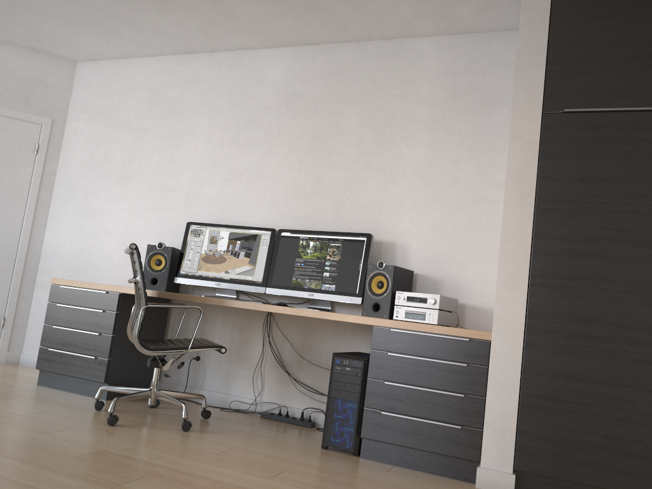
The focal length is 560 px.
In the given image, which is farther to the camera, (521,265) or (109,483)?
(521,265)

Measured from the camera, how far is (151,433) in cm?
297

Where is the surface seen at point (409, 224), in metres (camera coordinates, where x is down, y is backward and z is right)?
(-0.13, -3.70, 0.55)

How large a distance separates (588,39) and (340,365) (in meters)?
2.20

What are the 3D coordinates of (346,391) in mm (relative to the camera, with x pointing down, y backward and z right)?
(806, -3100, 110)

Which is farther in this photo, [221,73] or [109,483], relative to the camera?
[221,73]

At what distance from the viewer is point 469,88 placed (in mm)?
3706

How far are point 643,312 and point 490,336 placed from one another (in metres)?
0.69

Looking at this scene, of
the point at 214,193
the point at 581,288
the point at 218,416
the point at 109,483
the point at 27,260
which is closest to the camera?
the point at 109,483

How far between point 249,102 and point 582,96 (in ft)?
7.94

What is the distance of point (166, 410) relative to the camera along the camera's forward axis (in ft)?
11.9

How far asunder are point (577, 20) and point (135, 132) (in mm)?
3400

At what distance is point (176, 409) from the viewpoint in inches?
146

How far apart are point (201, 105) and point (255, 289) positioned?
1.63m

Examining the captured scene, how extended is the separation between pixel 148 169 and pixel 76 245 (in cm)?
91

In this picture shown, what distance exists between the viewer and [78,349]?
380 centimetres

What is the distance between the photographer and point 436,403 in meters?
2.88

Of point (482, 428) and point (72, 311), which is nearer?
point (482, 428)

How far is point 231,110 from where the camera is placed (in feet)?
14.4

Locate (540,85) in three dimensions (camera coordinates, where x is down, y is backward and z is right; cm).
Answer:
(-83, -294, 112)

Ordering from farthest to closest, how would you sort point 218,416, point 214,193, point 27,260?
point 27,260 → point 214,193 → point 218,416

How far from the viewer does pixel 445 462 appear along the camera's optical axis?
2858 millimetres

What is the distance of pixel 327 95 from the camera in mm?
4089
